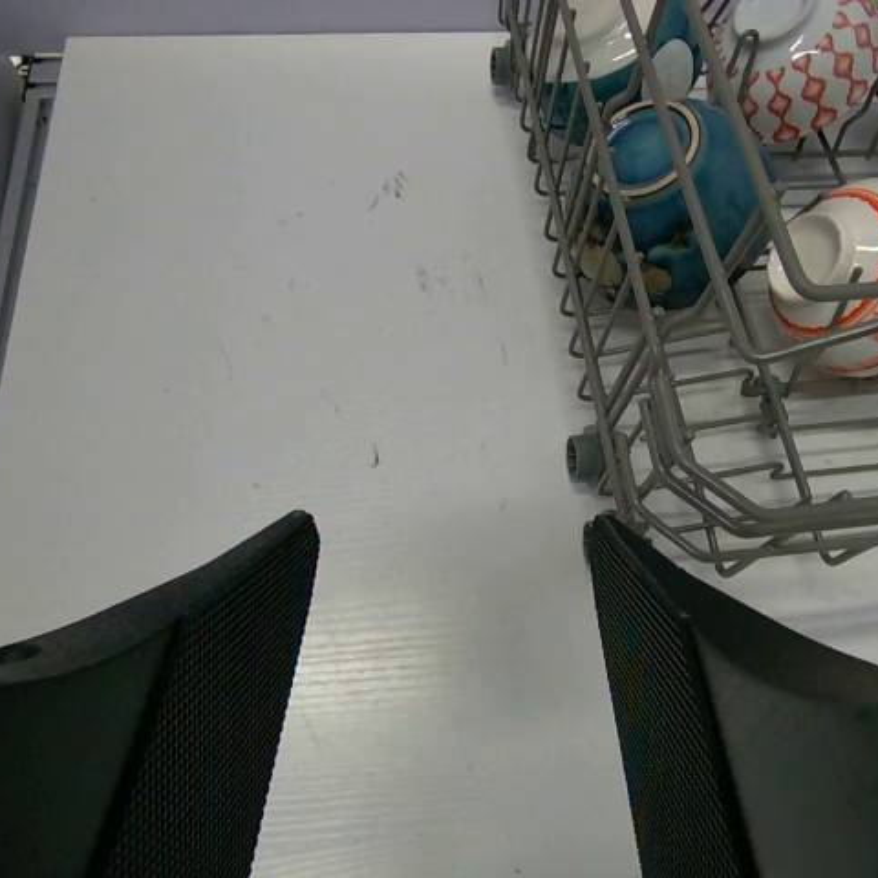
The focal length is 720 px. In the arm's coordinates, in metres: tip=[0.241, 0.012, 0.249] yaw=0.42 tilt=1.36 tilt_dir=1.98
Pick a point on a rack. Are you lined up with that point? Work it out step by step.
Rack: pixel (727, 447)
Going straight down, the gripper lands at: (431, 696)
Error right in the picture ≈ 0.170 m
Error up in the picture ≈ 0.146 m
Picture right, in the arm's axes = (cos(yaw), sin(yaw)) = (cos(0.42), sin(0.42)) = (0.913, 0.408)
Picture up, in the arm's axes = (-sin(yaw), cos(yaw)) = (-0.408, 0.913)
Move = error right × picture right + error up × picture up = 0.170 × (0.913, 0.408) + 0.146 × (-0.408, 0.913) = (0.096, 0.203) m
Target = tip + move = (0.241, 0.012) + (0.096, 0.203) = (0.337, 0.215) m
Distance to move = √(0.096² + 0.203²) = 0.225 m
Lined up (within 0.02 m)? 0.225 ≥ 0.02, so no
